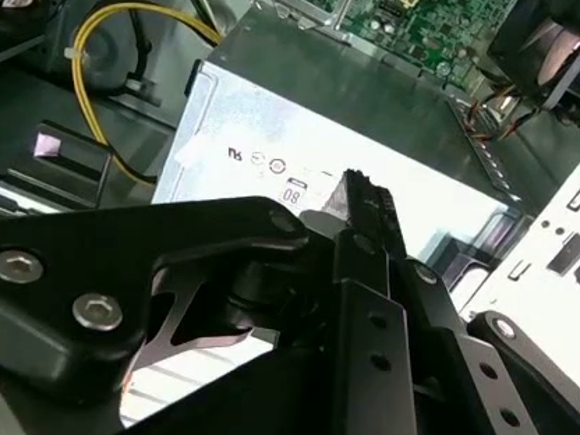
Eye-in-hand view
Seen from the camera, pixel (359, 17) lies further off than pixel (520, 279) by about 104 millimeters.
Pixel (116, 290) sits 79 millimeters from the camera.
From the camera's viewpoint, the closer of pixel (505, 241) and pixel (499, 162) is pixel (505, 241).
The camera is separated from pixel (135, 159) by 321 millimeters.
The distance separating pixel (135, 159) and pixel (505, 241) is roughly 206 millimeters.
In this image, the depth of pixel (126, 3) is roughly 290 millimeters.
